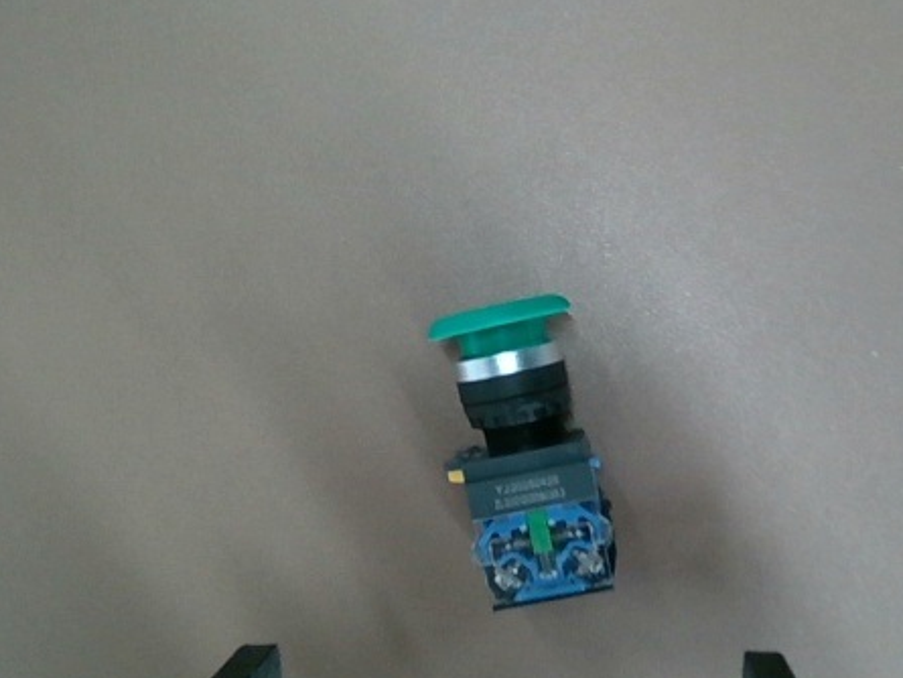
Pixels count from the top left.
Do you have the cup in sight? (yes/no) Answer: No.
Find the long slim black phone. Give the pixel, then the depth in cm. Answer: I can't find the long slim black phone in this picture.
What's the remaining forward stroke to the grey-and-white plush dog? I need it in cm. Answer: There isn't a grey-and-white plush dog in this view.
Point to the button, then give the depth in cm. Answer: column 522, row 476, 20 cm
